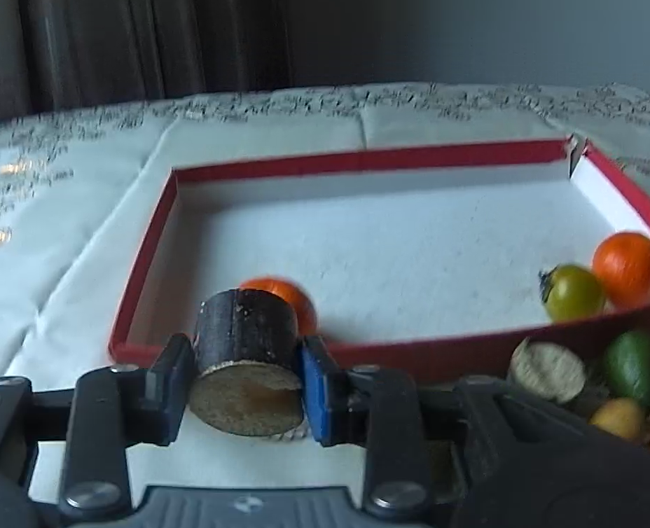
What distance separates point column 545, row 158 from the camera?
Around 15.2 in.
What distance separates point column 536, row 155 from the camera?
Around 15.2 in.
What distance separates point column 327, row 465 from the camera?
Around 8.0 in.
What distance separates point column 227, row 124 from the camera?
Around 20.8 in.
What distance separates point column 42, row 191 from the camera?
Around 16.7 in.
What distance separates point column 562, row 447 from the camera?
Around 2.8 in.
